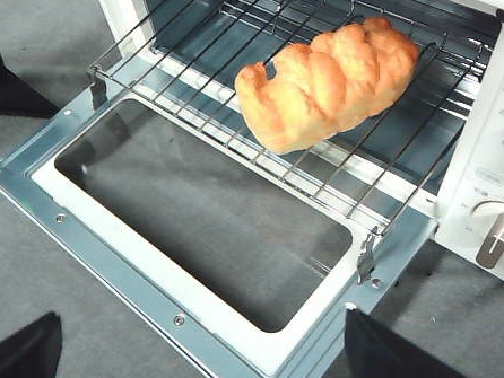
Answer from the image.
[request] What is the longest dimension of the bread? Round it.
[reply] I'd put the bread at 10 cm.
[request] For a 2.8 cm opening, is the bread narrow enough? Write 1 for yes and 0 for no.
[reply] 0
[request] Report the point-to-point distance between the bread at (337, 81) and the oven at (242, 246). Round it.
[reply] About 15 cm.
